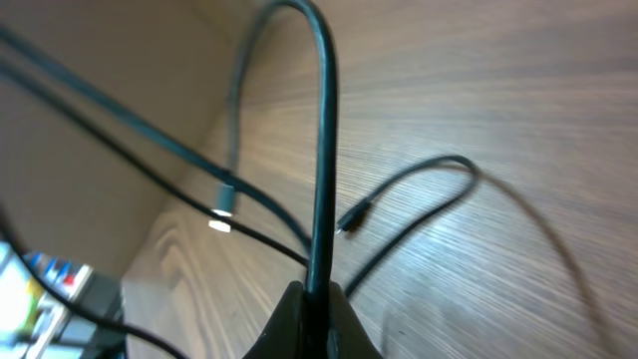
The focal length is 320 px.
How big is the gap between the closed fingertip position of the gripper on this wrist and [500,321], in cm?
16.2

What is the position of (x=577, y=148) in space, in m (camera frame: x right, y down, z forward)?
(0.172, -0.020, 0.210)

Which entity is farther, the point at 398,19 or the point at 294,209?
the point at 398,19

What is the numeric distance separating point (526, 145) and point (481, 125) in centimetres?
4.3

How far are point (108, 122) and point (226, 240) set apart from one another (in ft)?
1.551

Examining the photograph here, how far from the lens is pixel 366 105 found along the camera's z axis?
40.0 centimetres

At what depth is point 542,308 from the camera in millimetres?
185

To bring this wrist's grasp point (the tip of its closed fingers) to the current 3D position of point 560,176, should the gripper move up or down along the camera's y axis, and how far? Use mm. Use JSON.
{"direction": "up", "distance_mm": 37}

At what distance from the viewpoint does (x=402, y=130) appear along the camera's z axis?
33.5cm

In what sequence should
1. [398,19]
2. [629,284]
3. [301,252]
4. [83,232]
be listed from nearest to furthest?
[629,284], [301,252], [398,19], [83,232]

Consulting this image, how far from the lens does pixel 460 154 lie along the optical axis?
0.272 meters

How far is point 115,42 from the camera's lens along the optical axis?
28.19 inches

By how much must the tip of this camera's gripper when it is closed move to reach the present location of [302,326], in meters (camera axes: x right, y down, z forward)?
(-0.003, -0.001, -0.022)

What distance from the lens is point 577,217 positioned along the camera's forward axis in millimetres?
193

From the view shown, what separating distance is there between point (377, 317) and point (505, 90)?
21.6 centimetres

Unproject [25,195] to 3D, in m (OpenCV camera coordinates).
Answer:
(-0.628, 0.037, 0.692)

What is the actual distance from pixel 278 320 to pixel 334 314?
12 millimetres

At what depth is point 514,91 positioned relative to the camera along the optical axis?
0.859 feet

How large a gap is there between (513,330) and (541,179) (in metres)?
0.100

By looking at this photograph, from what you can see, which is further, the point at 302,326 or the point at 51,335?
the point at 51,335

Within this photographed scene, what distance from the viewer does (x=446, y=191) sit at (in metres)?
0.265

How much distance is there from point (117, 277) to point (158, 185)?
25.8 centimetres

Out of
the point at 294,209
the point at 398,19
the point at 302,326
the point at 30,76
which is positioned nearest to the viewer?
the point at 302,326

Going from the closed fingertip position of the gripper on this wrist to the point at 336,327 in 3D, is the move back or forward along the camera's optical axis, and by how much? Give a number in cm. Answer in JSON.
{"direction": "back", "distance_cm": 3.0}

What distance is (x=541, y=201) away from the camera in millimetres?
211

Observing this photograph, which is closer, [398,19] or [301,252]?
[301,252]

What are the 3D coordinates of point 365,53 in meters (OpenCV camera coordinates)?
(0.070, -0.177, 0.456)
